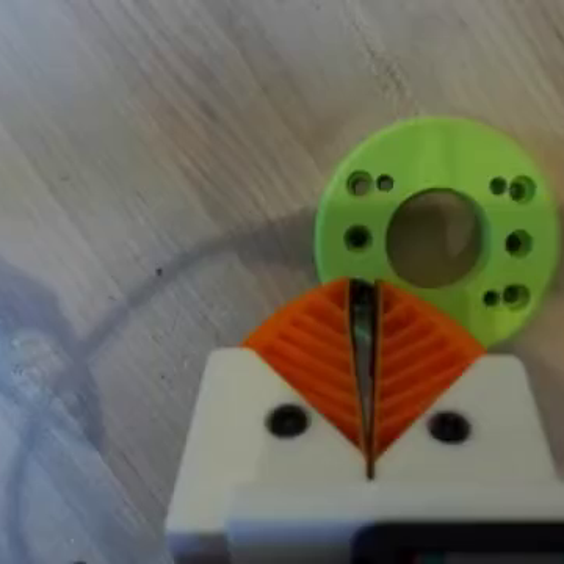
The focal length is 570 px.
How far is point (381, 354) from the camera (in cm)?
17.1
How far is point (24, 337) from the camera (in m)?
0.223
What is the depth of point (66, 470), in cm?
22.8
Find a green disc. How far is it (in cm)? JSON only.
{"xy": [434, 154], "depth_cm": 20.2}
